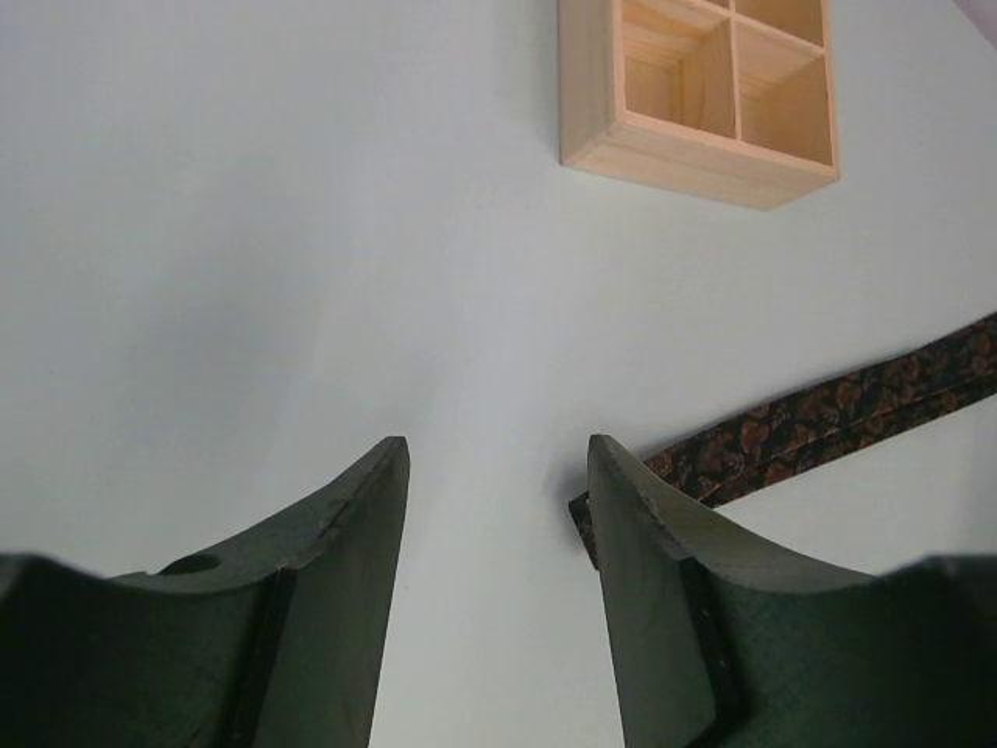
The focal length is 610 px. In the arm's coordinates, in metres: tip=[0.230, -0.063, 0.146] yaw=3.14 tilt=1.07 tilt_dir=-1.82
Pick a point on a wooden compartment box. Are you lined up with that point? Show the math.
Wooden compartment box: at (701, 97)
Spot straight below the gripper: (373, 443)
Offset right in the picture ≈ 0.177 m
Offset up in the picture ≈ 0.192 m
Picture right, in the arm's axes = (cos(yaw), sin(yaw)) = (cos(3.14), sin(3.14)) = (-1.000, 0.002)
Picture up, in the arm's axes = (-sin(yaw), cos(yaw)) = (-0.002, -1.000)
Move = offset right × picture right + offset up × picture up = 0.177 × (-1.000, 0.002) + 0.192 × (-0.002, -1.000) = (-0.177, -0.192) m
New position = tip + move = (0.230, -0.063) + (-0.177, -0.192) = (0.053, -0.255) m
Length of the move = √((-0.177)² + (-0.192)²) = 0.261 m
Lined up (within 0.02 m)? 0.261 ≥ 0.02, so no
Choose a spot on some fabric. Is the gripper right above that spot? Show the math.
Fabric: at (818, 424)
Spot straight below the gripper: (373, 443)
Offset right in the picture ≈ 0.274 m
Offset up in the picture ≈ 0.008 m
Picture right, in the arm's axes = (cos(yaw), sin(yaw)) = (cos(3.14), sin(3.14)) = (-1.000, 0.002)
Picture up, in the arm's axes = (-sin(yaw), cos(yaw)) = (-0.002, -1.000)
Move = offset right × picture right + offset up × picture up = 0.274 × (-1.000, 0.002) + 0.008 × (-0.002, -1.000) = (-0.274, -0.007) m
New position = tip + move = (0.230, -0.063) + (-0.274, -0.007) = (-0.044, -0.070) m
Length of the move = √((-0.274)² + (-0.007)²) = 0.274 m
Lined up (within 0.02 m)? 0.274 ≥ 0.02, so no
